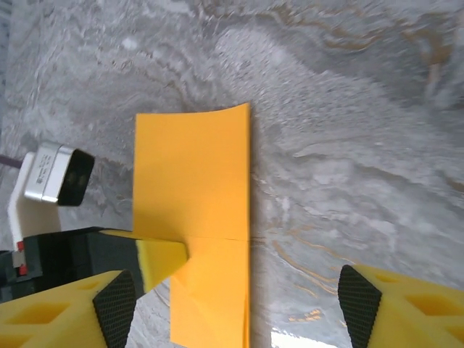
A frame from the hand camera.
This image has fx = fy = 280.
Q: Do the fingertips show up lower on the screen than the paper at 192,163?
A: Yes.
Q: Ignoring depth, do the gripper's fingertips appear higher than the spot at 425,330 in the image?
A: Yes.
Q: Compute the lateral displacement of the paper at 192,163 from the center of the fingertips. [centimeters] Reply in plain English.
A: The left/right displacement of the paper at 192,163 relative to the tool tip is 3.4 cm to the left.
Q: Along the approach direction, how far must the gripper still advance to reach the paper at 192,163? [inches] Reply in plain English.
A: Along the gripper's pointing direction, the paper at 192,163 lies ahead of the fingertips by 5.7 in.
